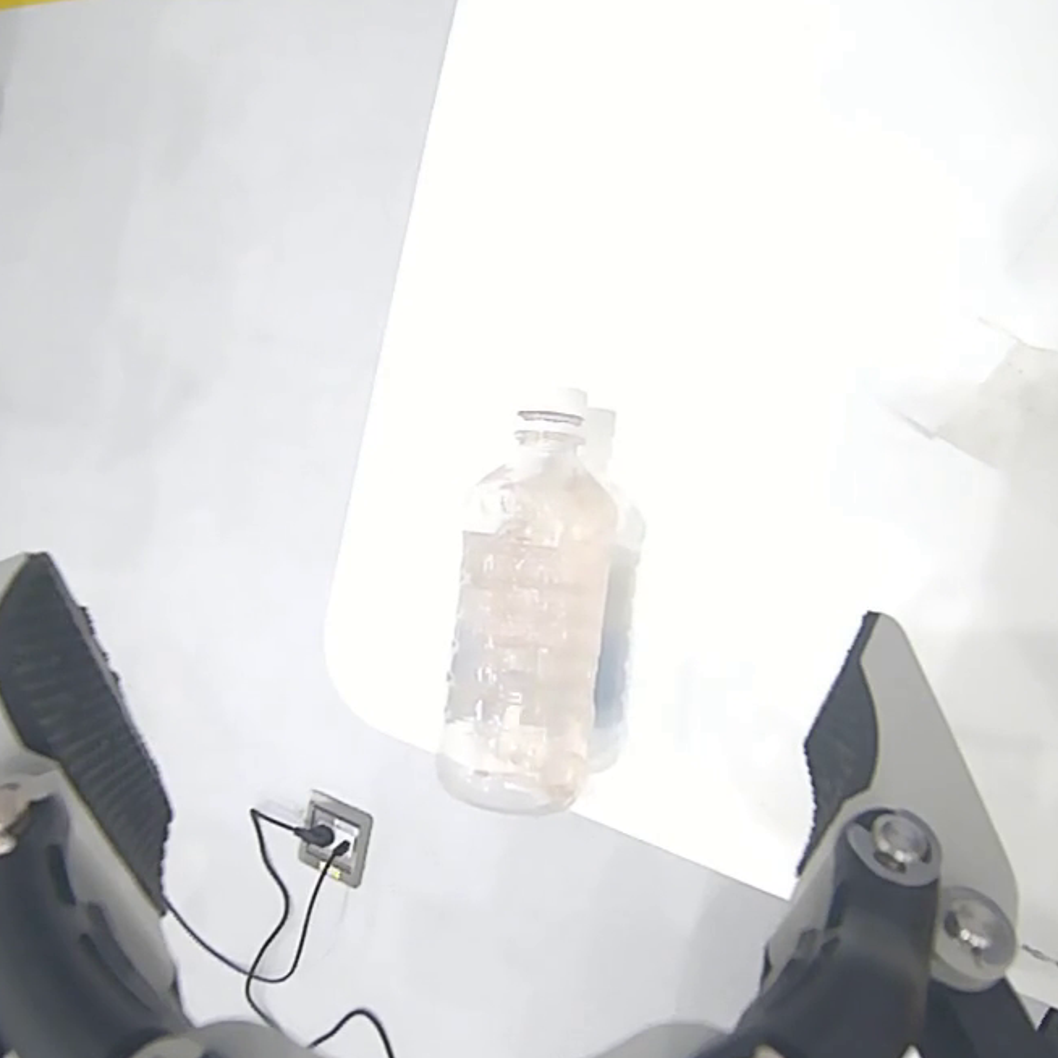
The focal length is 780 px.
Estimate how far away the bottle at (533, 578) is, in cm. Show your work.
True span ≈ 18.4 cm
Edge pixels: (507, 811), (555, 391)
Span in pixels = √((555 - 507)² + (811 - 391)²) = 423 px
Depth = focal length · true span / span in pixels = 780 · 18.4 / 423 = 33.9 cm
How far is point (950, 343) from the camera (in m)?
0.30
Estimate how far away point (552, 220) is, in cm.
36.3
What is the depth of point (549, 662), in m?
0.34
